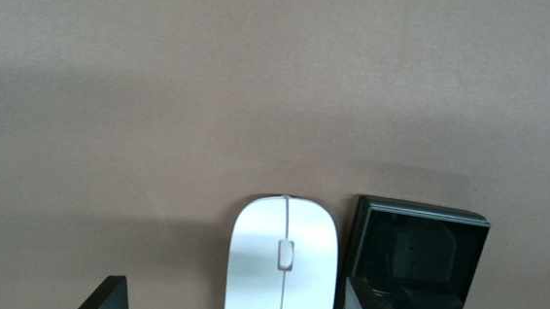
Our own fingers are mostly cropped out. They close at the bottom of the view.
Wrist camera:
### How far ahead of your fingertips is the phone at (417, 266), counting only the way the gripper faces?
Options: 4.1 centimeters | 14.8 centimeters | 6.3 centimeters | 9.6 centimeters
4.1 centimeters

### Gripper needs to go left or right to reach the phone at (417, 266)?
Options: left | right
right

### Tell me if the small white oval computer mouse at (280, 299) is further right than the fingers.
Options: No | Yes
Yes

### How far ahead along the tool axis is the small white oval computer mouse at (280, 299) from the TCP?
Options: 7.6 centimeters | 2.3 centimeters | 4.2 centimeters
2.3 centimeters

